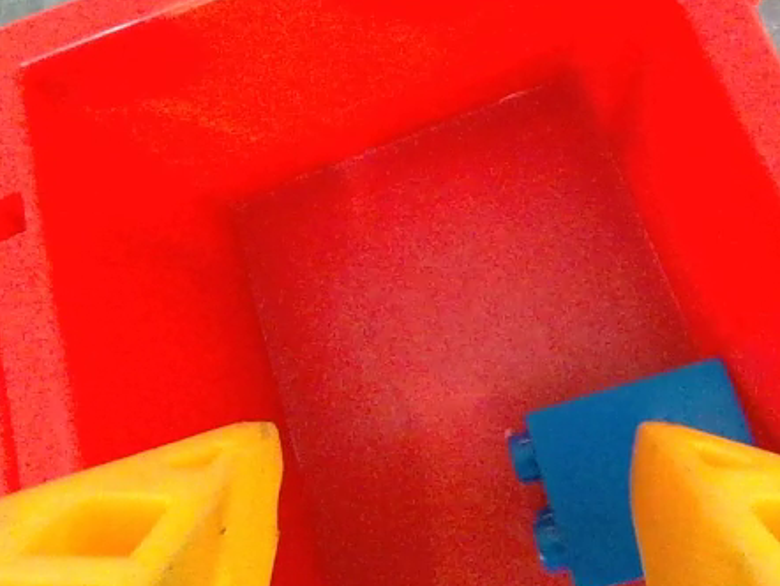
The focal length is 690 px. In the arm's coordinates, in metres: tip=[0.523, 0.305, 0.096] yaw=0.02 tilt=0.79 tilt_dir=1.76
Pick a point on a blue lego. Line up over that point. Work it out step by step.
Blue lego: at (576, 445)
Going straight down, the gripper lands at: (506, 445)
Error right in the image ≈ 0.016 m
Error up in the image ≈ 0.001 m
Image right, in the arm's axes = (cos(yaw), sin(yaw)) = (cos(0.02), sin(0.02)) = (1.000, 0.020)
Image up, in the arm's axes = (-sin(yaw), cos(yaw)) = (-0.020, 1.000)
Move = error right · image right + error up · image up = 0.016 · (1.000, 0.020) + 0.001 · (-0.020, 1.000) = (0.016, 0.001) m
New position = tip + move = (0.523, 0.305) + (0.016, 0.001) = (0.539, 0.306) m
Distance to move = √(0.016² + 0.001²) = 0.016 m
Lined up to begin with (within 0.02 m)? 0.016 < 0.02, so yes
